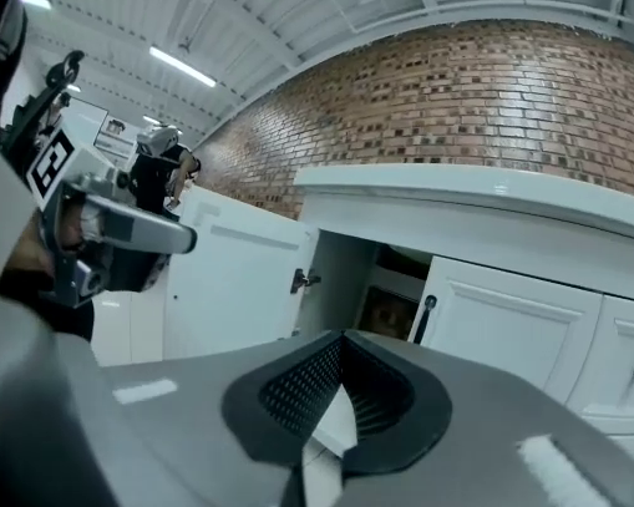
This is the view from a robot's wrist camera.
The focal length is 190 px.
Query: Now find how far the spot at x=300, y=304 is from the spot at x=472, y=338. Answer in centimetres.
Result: Approx. 39.5 centimetres
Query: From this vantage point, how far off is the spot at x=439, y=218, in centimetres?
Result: Approx. 27.2 centimetres
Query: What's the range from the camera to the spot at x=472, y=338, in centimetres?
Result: Approx. 21.5 centimetres
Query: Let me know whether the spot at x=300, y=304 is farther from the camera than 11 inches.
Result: Yes
